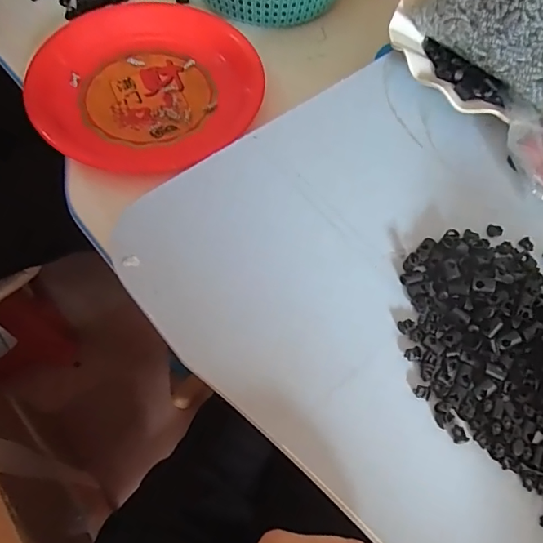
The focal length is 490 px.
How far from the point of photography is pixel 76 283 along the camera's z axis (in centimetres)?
91.0

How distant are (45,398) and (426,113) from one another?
2.843 ft

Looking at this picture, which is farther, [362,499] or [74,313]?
[74,313]

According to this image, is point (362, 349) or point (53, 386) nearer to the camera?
point (362, 349)

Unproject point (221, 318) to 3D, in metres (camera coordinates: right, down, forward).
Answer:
(-0.034, 0.033, 0.339)

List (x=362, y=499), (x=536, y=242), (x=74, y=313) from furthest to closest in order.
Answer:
(x=74, y=313) > (x=536, y=242) > (x=362, y=499)

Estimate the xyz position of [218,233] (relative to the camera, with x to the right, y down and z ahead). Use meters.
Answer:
(-0.039, -0.028, 0.361)

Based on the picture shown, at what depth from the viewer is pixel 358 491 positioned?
0.988ft

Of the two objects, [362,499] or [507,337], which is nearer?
[362,499]

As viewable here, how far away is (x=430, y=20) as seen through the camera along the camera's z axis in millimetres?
431

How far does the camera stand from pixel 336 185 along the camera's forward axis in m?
0.40

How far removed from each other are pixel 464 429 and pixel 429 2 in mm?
356

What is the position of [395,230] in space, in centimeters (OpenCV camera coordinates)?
(9.7, -3.2, 38.4)

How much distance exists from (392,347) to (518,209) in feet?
0.54

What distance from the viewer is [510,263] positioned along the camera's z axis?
0.37 metres

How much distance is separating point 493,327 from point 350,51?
0.38m

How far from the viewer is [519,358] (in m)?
0.33

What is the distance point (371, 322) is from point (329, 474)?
0.11 metres

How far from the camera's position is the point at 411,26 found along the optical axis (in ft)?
1.47

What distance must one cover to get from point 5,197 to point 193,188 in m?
0.52

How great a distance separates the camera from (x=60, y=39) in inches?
20.02

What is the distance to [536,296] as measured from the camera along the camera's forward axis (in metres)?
0.34

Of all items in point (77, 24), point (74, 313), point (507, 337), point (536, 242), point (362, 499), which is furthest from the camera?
point (74, 313)
